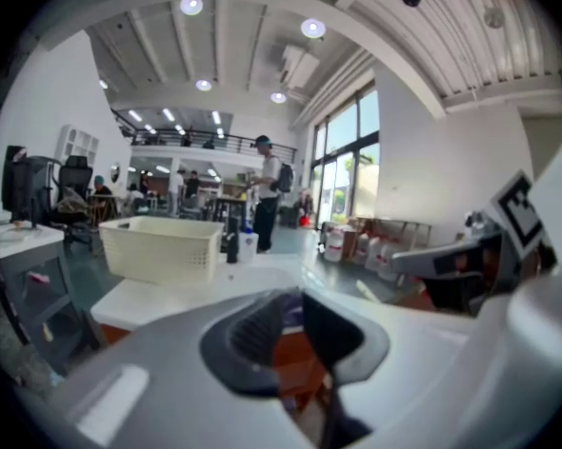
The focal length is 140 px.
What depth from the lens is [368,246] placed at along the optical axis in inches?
73.49

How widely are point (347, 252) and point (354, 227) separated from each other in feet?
1.58

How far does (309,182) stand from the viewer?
17.858 ft

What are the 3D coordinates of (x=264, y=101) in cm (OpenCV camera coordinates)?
(-83.7, -556.9, 523.1)

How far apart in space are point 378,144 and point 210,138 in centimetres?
629.3

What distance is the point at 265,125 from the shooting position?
221.54 inches

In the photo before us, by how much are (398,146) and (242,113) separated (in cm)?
613.1

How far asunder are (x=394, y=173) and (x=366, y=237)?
1233 millimetres

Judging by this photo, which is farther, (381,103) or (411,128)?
(381,103)

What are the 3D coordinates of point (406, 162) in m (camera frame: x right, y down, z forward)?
(1.997, -0.999, 1.699)

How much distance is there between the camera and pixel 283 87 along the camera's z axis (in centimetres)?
425.0

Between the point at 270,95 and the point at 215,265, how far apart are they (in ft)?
24.20

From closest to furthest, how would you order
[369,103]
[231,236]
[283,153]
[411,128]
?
1. [231,236]
2. [411,128]
3. [369,103]
4. [283,153]

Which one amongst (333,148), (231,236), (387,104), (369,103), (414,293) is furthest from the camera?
(333,148)

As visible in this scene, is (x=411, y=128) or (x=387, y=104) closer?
(x=411, y=128)

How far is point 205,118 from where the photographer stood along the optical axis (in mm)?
5448

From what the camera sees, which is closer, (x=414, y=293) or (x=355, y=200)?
(x=414, y=293)

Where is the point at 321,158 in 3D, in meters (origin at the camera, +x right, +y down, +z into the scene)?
(1.419, -2.357, 4.655)

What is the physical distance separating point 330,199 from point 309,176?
1.70m

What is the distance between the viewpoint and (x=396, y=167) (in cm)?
187.4

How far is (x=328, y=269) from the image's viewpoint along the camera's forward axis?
1771mm

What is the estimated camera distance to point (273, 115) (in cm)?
557.1

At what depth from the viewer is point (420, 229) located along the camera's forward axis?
1487 millimetres
